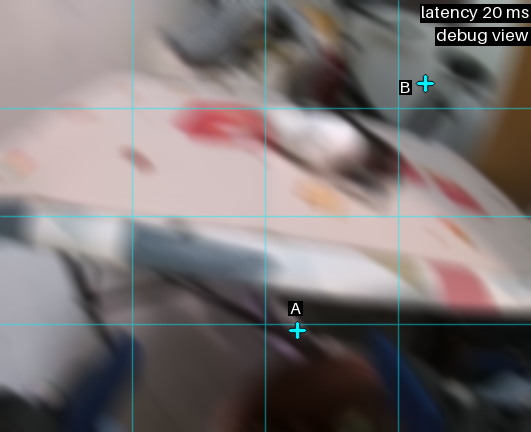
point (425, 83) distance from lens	45.8 inches
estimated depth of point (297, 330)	18.7 inches
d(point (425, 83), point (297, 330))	51.9 inches
